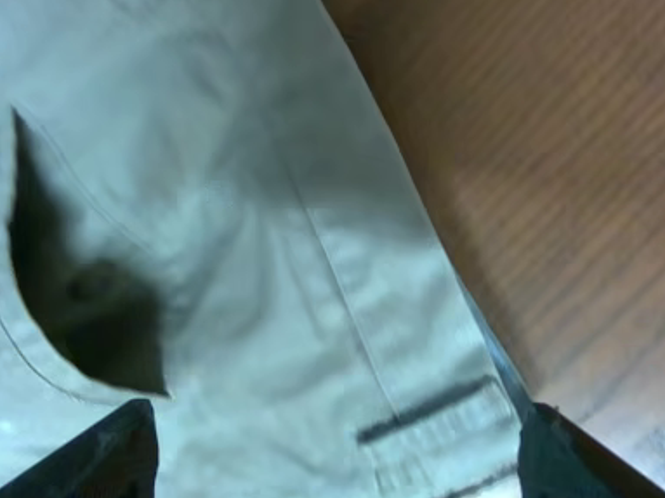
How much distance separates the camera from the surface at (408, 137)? around 20.3 centimeters
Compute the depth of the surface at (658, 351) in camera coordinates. around 18.6 centimeters
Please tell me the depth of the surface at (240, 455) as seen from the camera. around 22.4 centimeters
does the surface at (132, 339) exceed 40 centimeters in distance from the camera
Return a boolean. false
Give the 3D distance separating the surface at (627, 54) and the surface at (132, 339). around 21.3 centimeters
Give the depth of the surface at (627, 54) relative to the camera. around 18.3 centimeters
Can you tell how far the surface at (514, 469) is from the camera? around 19.9 centimeters
